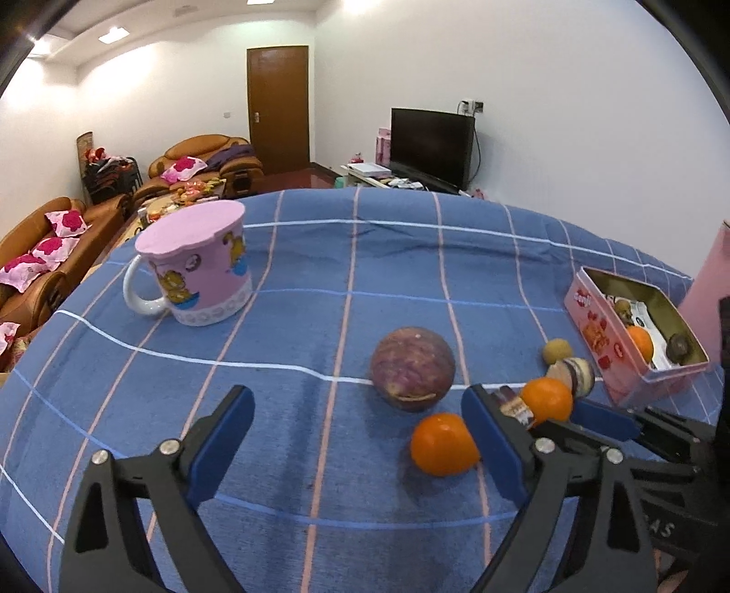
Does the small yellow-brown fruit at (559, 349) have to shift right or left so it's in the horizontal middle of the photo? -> left
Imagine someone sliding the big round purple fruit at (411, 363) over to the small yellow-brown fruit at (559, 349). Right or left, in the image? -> right
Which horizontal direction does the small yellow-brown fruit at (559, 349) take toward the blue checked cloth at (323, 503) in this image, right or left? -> left
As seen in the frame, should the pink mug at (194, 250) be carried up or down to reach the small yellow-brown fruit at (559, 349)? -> down
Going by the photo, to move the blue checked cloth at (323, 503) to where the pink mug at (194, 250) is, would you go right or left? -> left
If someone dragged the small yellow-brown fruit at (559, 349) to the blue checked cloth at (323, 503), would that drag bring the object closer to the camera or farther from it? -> closer
